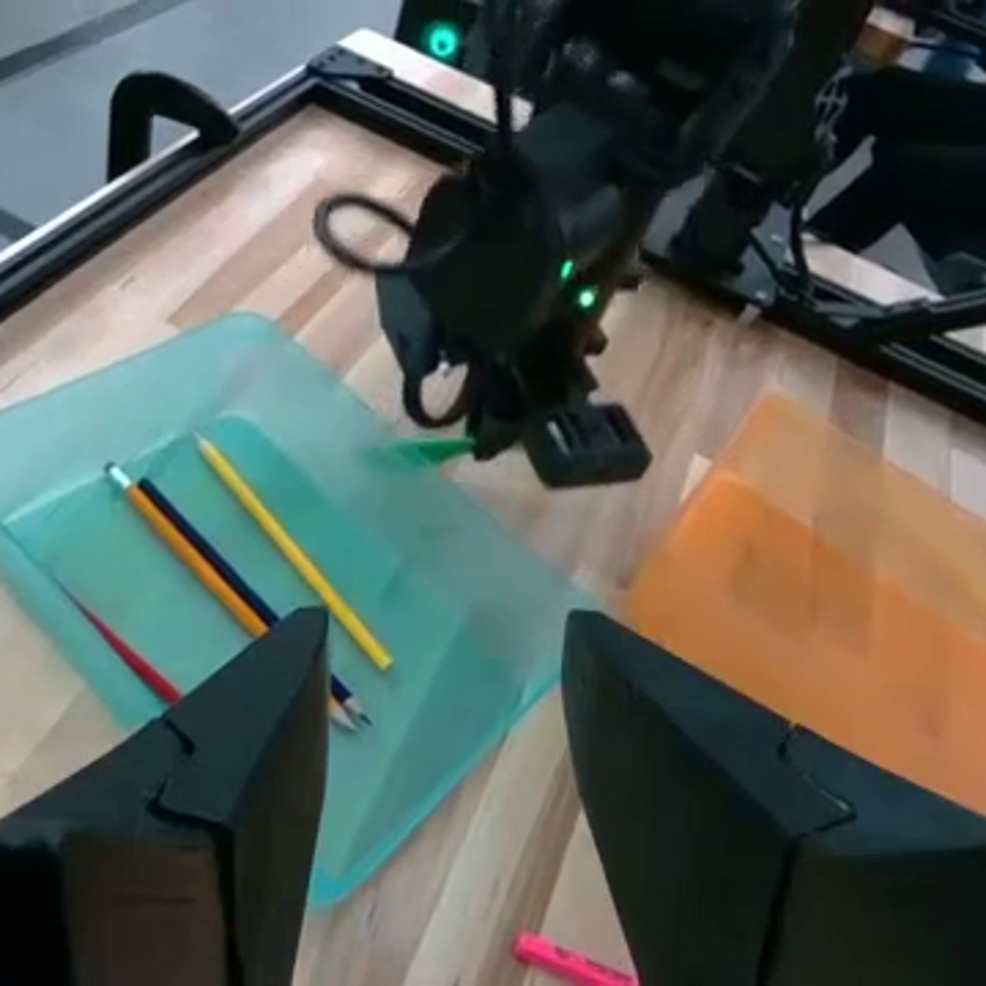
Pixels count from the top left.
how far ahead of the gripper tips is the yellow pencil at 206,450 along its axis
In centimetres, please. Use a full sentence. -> Along where the gripper points, the separation between its tips and the yellow pencil at 206,450 is 37.8 centimetres.
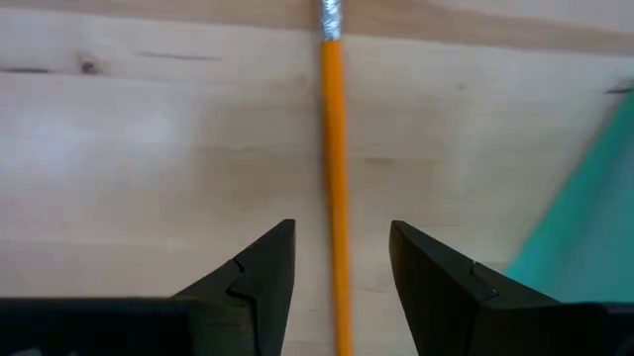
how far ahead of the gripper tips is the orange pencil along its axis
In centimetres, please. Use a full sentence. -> Along where the gripper points, the separation between its tips and the orange pencil is 2.3 centimetres.
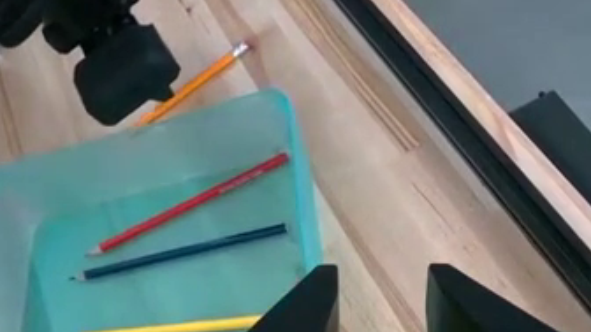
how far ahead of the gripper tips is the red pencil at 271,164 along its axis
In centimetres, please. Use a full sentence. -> Along where the gripper points, the separation between its tips and the red pencil at 271,164 is 32.4 centimetres.
